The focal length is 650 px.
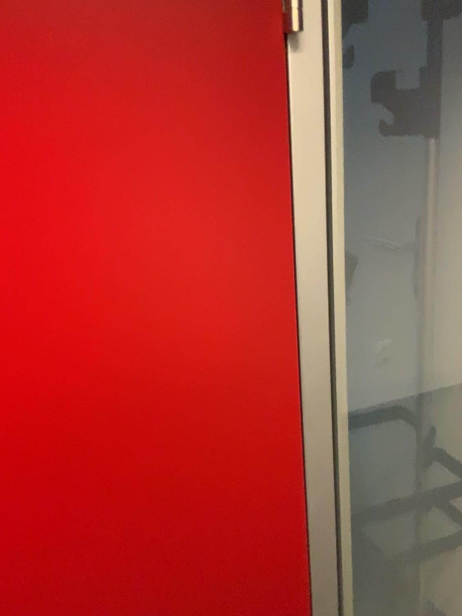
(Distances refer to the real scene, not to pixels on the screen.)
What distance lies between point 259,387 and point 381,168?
1.03 metres

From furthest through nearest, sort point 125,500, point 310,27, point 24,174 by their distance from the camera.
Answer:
point 125,500 > point 310,27 > point 24,174

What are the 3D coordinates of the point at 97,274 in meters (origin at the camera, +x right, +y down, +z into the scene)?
(-0.17, -0.04, 0.80)

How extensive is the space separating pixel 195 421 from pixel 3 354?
11.1 inches

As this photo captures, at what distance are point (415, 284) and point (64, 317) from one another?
115 cm

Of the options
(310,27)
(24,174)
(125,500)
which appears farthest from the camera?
(125,500)

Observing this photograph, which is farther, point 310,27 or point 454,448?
point 454,448

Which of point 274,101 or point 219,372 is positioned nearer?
point 274,101

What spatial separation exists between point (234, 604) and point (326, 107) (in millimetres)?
767

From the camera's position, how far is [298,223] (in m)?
0.90

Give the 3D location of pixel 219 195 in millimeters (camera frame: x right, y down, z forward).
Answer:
(-15, -145, 838)

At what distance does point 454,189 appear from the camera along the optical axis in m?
1.43

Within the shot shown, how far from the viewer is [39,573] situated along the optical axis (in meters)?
0.88

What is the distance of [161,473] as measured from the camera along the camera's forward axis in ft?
3.00

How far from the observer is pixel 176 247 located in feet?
2.74

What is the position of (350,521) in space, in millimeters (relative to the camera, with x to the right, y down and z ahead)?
(395, 706, 2122)

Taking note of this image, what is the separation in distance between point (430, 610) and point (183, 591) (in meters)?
0.53

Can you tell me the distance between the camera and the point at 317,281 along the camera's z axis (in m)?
0.92

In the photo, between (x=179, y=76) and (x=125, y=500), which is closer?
(x=179, y=76)

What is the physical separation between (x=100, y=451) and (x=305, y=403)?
1.03 ft

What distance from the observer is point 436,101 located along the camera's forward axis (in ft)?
4.62

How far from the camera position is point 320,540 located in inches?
41.3

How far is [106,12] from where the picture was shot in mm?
731
